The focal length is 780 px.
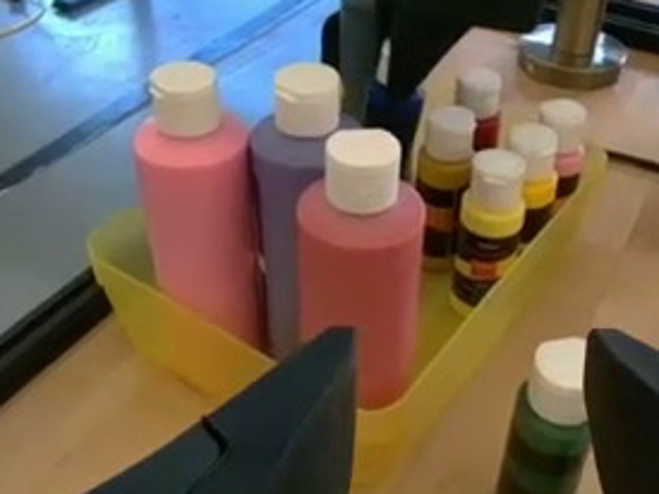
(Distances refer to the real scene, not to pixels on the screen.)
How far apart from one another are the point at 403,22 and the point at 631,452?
0.334m

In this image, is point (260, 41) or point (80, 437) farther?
point (260, 41)

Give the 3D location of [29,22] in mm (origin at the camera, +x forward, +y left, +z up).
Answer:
(2666, 995, 752)

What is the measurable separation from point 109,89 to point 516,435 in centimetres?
220.7

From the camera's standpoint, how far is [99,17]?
2.701 m

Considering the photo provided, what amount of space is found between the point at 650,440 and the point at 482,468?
0.980 ft

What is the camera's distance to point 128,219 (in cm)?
40.9

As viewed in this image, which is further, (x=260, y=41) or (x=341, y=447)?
(x=260, y=41)

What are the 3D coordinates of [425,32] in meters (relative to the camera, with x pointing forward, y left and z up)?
(0.393, -0.050, 0.110)

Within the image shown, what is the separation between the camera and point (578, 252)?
1.599 feet

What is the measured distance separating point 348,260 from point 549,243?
18.3cm

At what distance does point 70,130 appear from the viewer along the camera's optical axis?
2.162 meters

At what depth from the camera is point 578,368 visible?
282 mm

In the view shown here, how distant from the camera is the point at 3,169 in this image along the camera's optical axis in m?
2.016

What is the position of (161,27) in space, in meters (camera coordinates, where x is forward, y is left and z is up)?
(2.663, 0.560, 0.744)

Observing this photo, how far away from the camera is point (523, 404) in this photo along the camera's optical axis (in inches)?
11.73

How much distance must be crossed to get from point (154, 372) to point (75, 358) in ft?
0.145

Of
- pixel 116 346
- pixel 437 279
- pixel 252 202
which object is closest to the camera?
pixel 252 202

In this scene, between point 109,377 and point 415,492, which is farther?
point 109,377

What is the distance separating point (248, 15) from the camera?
2745mm

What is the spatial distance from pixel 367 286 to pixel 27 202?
5.828 ft

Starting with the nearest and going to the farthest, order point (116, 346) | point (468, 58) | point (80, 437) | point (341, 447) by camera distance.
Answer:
point (341, 447) → point (80, 437) → point (116, 346) → point (468, 58)

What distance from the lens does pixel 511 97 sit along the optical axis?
0.645m
